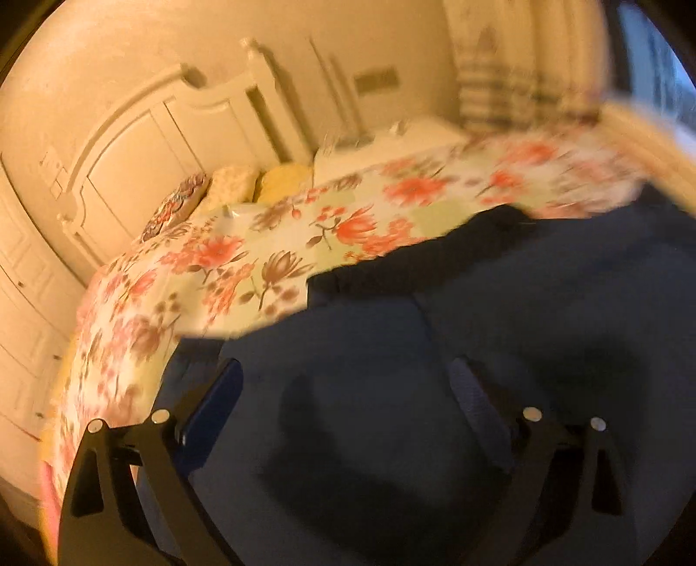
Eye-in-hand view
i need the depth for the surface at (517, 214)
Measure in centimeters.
Maybe 19.4cm.
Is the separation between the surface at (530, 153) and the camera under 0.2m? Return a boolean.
False
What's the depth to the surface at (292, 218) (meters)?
Roughly 0.365m.
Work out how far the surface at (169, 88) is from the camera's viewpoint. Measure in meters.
It's about 0.652m away.
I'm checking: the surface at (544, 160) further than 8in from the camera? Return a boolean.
True
